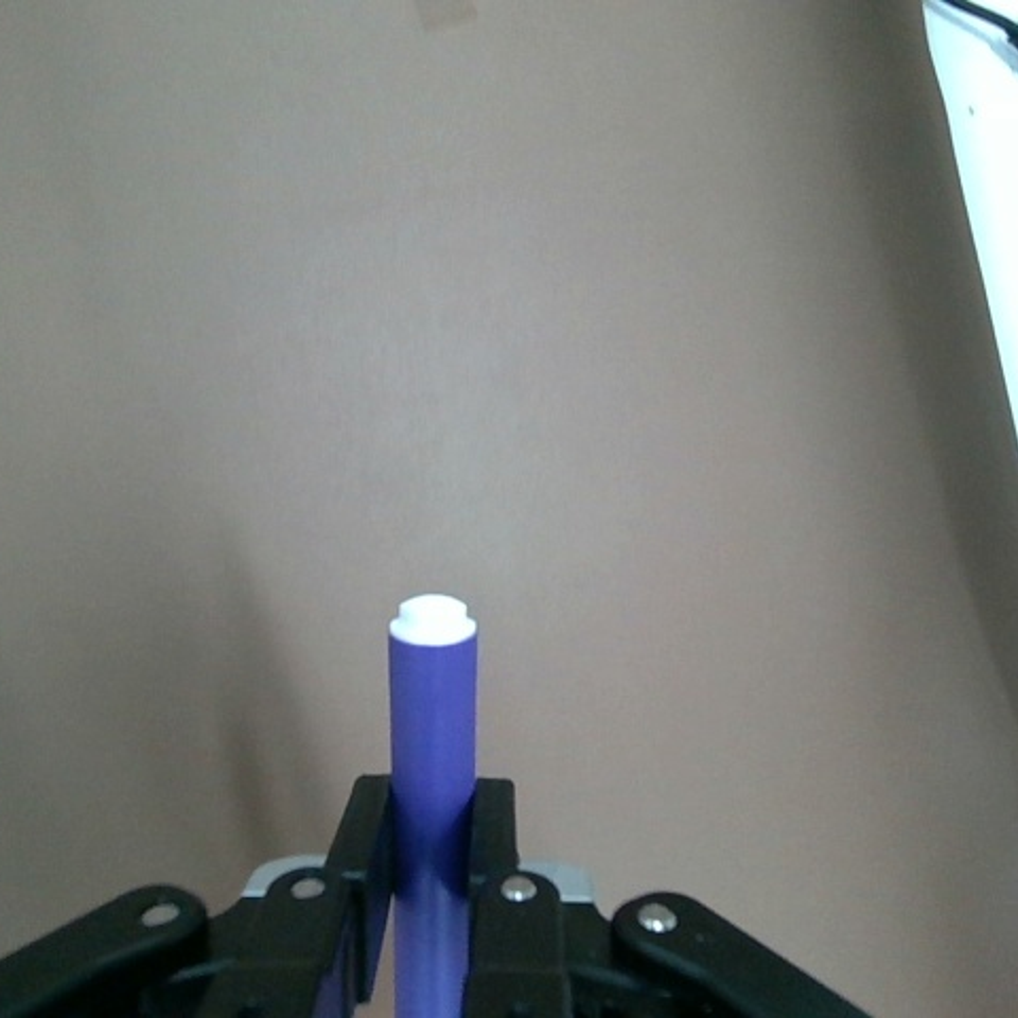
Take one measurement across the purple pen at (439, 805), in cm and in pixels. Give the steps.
Real span ~ 1.4 cm
Opposite edges: (393, 805), (469, 805)
Span in the image = 469 - 393 = 76 px
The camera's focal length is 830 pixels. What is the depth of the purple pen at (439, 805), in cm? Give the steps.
Distance from the camera = focal length * real span / span in the image = 830 * 1.4 / 76 = 15.3 cm
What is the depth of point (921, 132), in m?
0.464
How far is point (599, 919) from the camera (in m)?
0.118
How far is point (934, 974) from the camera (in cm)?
47.4
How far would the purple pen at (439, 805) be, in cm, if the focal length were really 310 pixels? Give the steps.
Distance from the camera = focal length * real span / span in the image = 310 * 1.4 / 76 = 5.7 cm
